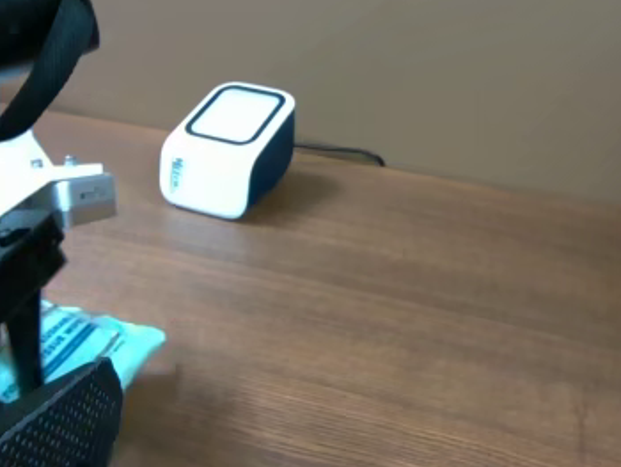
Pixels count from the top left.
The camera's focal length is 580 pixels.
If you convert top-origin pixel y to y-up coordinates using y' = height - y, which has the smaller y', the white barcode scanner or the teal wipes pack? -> The teal wipes pack.
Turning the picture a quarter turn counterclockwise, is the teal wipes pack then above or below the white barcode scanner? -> Below.
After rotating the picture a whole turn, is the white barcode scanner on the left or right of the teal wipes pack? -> Right.
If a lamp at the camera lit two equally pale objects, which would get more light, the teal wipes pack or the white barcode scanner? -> The teal wipes pack.
